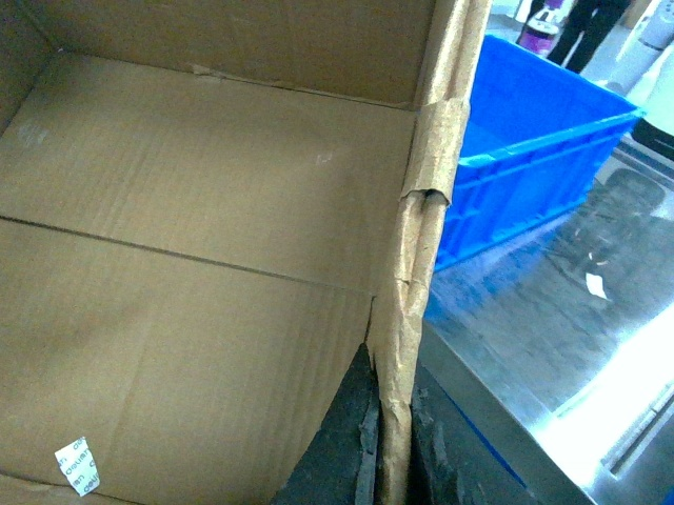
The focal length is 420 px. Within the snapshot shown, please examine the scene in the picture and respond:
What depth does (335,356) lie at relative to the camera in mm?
259

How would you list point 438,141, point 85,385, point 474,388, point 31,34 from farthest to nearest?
point 474,388
point 31,34
point 85,385
point 438,141

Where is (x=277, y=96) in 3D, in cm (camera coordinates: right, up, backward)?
(-5.1, 12.7, -32.7)

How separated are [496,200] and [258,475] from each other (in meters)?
0.438

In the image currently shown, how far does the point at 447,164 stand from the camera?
89 mm

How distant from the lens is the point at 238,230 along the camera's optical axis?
0.291 m

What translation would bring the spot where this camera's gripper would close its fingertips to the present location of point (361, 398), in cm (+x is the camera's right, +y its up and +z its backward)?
(-0.6, -0.2, 2.3)

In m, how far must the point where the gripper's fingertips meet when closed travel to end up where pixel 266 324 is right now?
0.176

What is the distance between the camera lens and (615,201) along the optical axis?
77.4cm

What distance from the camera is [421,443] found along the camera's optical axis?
0.077 metres

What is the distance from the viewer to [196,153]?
1.024 ft

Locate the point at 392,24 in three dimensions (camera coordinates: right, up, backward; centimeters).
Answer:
(2.9, 14.0, -24.9)

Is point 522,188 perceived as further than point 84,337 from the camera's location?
Yes

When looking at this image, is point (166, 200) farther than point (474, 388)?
No

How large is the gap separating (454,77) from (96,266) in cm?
26.6

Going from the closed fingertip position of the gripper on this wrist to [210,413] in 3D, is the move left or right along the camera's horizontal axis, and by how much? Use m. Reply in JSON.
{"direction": "left", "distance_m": 0.087}

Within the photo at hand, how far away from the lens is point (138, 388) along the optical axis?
251mm

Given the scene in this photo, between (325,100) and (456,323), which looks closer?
(325,100)

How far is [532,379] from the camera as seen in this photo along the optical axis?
0.466 meters

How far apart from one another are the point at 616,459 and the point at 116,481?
435 mm

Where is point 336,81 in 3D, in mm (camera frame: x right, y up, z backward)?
(-5, 130, -307)

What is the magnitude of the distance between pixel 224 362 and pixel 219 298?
0.136 feet

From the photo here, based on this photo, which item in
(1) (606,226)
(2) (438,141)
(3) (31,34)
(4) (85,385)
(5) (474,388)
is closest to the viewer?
(2) (438,141)

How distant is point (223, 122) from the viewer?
32.0 centimetres

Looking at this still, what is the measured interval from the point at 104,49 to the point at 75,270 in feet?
0.597

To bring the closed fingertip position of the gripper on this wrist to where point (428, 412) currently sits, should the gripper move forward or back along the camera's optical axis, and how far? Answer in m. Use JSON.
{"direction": "back", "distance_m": 0.025}

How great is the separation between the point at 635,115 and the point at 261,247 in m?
0.579
